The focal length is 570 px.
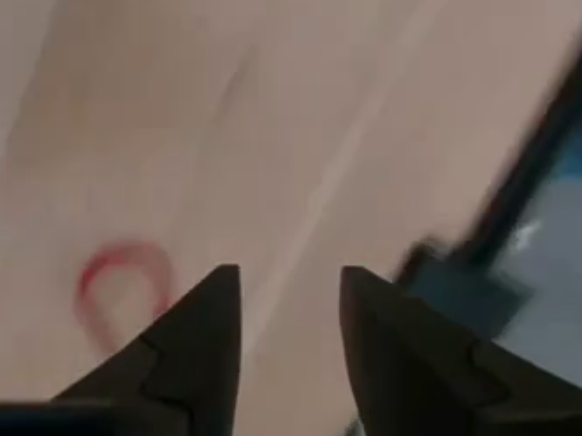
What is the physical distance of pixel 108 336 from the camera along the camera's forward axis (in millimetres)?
163

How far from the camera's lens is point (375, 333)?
0.085 meters

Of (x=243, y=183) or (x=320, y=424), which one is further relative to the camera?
(x=320, y=424)

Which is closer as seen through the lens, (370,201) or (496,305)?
(370,201)

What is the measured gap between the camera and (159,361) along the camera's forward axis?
6.8 cm

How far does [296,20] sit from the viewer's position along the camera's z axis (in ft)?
0.479

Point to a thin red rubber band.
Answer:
(118,292)

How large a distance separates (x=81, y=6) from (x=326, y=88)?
6.7 cm

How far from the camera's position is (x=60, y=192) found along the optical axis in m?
0.140

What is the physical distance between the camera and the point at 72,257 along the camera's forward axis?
0.149 metres

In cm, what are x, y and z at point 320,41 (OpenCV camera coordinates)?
(0.8, -4.7, 15.1)

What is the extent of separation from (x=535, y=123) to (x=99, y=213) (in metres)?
0.141

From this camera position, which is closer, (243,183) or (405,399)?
(405,399)

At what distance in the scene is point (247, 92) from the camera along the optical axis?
149mm

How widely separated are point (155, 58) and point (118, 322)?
7.6 centimetres

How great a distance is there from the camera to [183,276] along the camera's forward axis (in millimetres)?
165

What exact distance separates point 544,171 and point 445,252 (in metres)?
0.043

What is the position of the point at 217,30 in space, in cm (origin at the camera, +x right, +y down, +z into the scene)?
(-1.9, -4.7, 13.9)
